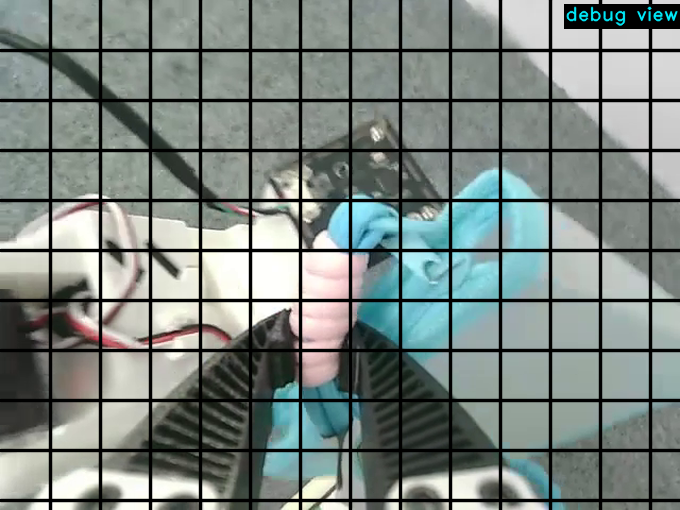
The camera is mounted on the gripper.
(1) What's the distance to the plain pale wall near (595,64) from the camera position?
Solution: 40.2 cm.
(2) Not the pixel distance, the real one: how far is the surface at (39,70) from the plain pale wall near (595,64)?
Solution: 43.1 cm.
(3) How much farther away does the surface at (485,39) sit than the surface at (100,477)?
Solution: 35.5 cm.
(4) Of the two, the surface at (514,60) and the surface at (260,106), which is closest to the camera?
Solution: The surface at (260,106).
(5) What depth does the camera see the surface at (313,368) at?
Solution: 12.4 cm.
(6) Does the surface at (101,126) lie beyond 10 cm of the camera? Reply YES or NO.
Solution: YES.
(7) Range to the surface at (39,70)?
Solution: 34.1 cm.
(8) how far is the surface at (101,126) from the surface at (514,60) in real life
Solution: 34.5 cm.
